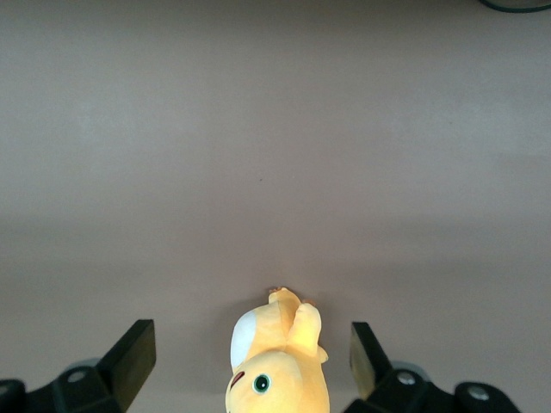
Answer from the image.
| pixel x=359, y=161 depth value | 0.524 metres. |
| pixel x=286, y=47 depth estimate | 0.508 metres. |
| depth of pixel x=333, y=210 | 0.533 metres. |
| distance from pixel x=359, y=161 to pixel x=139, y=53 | 0.366 metres. |
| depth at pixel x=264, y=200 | 0.533 metres. |
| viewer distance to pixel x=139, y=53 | 0.512 metres. |
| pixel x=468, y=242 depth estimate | 0.538 metres. |
